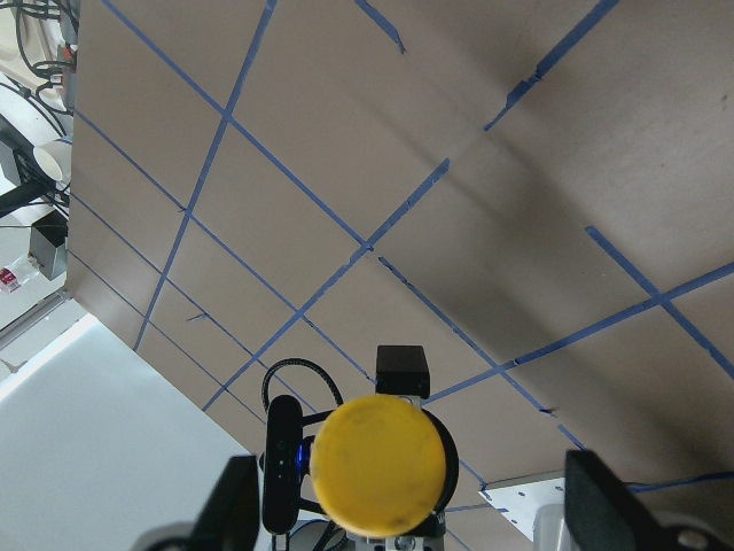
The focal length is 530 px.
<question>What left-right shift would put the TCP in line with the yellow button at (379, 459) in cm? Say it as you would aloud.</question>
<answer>left one centimetre</answer>
